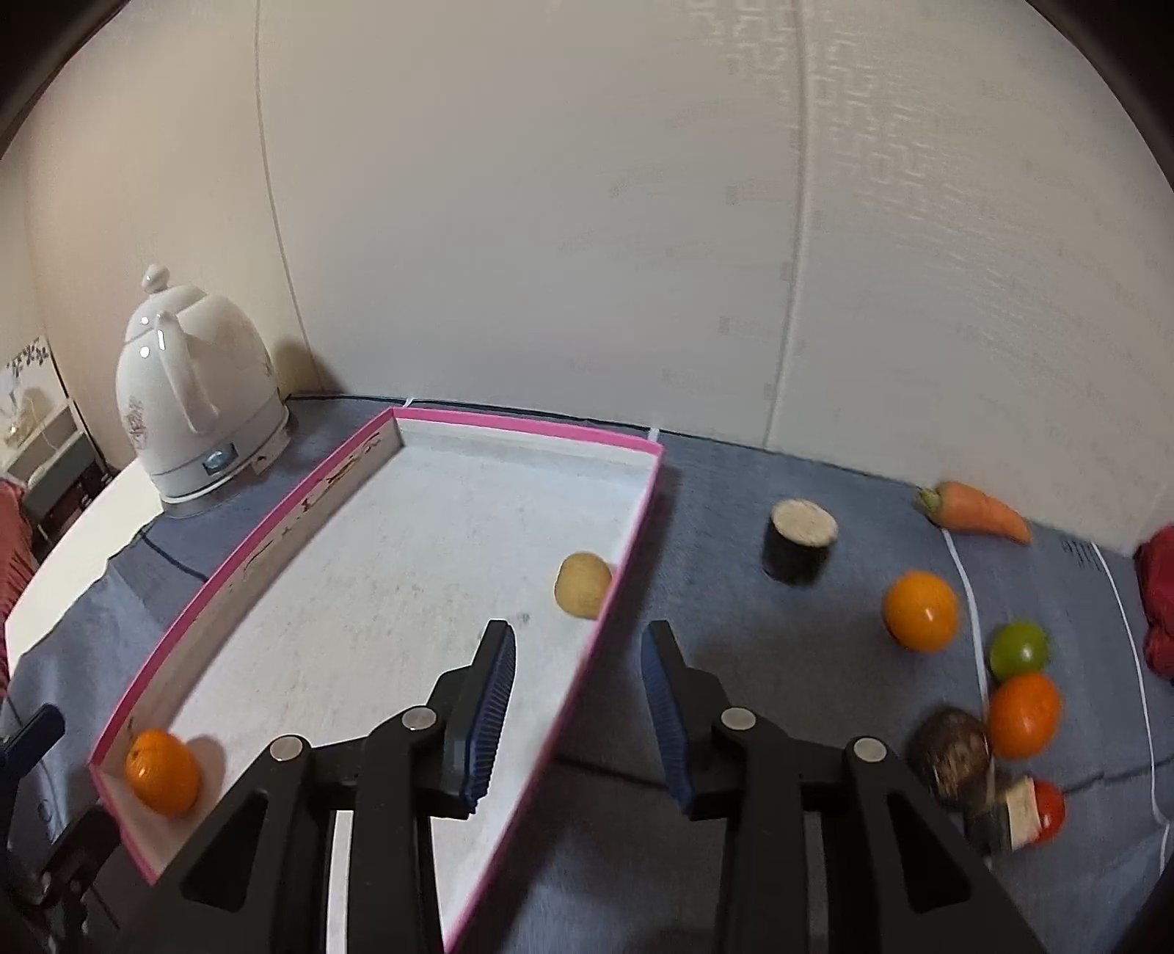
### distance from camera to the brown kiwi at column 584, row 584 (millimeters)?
182 millimeters.

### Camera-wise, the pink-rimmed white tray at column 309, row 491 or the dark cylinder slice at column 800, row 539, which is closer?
The dark cylinder slice.

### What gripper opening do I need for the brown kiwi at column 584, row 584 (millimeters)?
23 millimeters.

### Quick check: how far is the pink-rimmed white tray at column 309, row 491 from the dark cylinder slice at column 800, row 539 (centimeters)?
26.0 centimeters.

